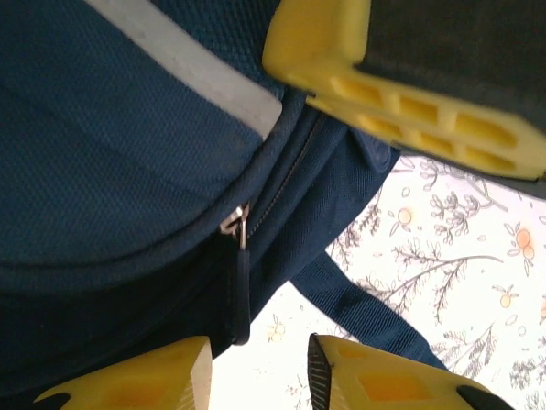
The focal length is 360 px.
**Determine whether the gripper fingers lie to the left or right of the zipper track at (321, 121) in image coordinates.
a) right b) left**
b)

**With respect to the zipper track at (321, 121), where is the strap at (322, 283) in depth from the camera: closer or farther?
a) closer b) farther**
b)

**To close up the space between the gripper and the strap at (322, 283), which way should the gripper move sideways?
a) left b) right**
b)

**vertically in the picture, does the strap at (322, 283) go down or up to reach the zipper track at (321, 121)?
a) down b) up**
b)

